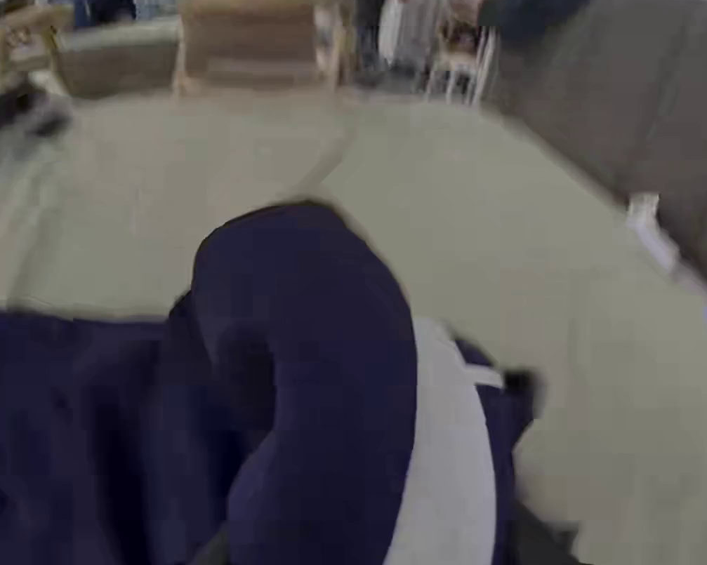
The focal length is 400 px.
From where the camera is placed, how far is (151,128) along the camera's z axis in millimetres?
536

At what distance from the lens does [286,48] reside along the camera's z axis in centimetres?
104.2

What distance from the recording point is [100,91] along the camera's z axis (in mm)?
1471

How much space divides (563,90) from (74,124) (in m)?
0.858

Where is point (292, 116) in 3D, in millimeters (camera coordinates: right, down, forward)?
(-102, -268, 609)

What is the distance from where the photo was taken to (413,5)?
9.327 feet

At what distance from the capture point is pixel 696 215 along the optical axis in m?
0.385

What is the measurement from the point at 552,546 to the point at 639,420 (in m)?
0.242

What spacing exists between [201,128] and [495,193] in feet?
1.394

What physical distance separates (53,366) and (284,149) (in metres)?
0.383

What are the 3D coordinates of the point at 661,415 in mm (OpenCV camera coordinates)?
(229, 100, 229)

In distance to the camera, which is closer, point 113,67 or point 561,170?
point 561,170

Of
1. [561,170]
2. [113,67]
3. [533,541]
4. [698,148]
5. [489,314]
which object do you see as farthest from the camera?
[113,67]

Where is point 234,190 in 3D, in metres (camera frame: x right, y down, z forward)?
(-0.125, -0.096, 0.400)

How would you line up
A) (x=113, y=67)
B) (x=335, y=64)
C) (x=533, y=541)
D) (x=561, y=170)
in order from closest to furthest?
(x=533, y=541) < (x=561, y=170) < (x=335, y=64) < (x=113, y=67)

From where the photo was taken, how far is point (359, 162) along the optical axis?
1.595ft

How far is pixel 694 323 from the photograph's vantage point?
319mm

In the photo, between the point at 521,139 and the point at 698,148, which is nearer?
the point at 698,148

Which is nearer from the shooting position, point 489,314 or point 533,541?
point 533,541

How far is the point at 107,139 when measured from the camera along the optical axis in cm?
50.0

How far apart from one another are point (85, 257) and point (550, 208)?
514 mm

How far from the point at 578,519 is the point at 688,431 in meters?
0.138

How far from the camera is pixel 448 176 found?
48.6 centimetres
